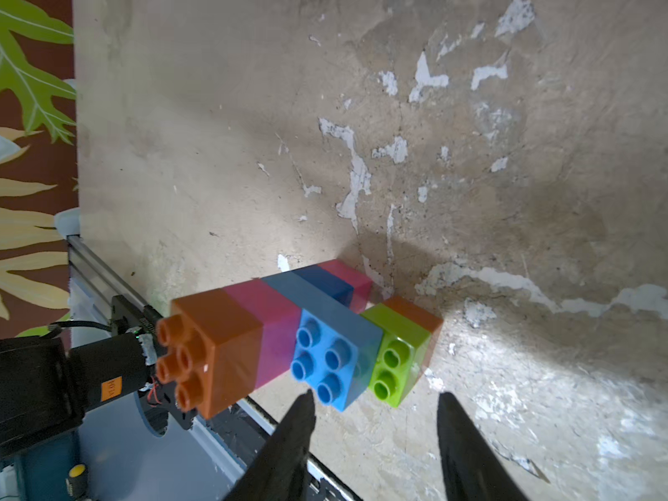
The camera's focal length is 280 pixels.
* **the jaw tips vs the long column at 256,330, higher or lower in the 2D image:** Lower
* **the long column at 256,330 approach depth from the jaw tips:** 0.02 metres
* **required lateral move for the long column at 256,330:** Left
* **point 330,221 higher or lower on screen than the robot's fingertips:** Higher
